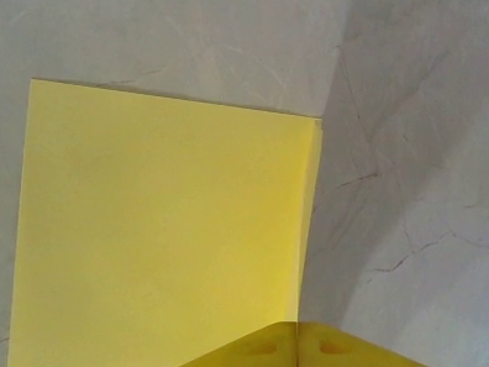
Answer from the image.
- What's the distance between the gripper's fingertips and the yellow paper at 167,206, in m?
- 0.059 m
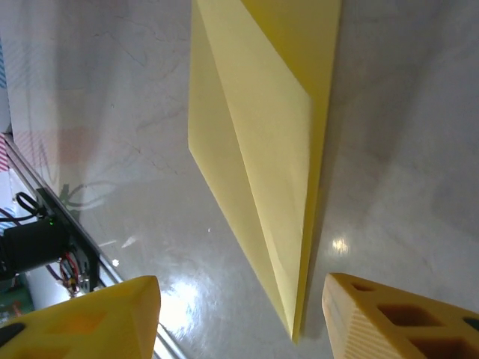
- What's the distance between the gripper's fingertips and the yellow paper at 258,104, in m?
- 0.096 m
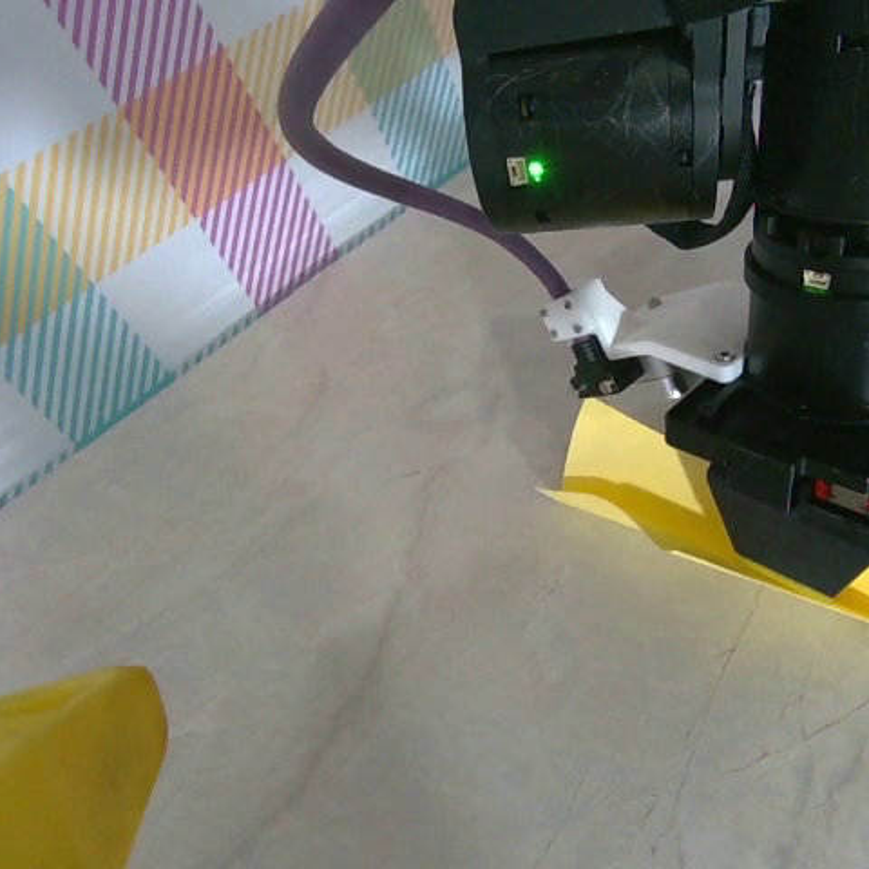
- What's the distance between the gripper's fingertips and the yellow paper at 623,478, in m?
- 0.233 m
